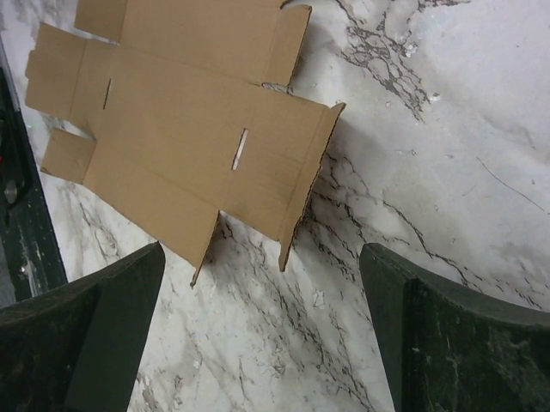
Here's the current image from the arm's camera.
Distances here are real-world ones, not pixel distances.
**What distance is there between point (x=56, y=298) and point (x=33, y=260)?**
40.7 cm

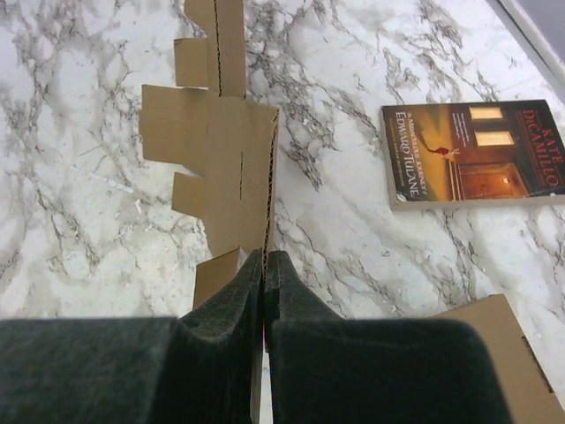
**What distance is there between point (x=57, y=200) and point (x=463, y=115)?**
49.1 cm

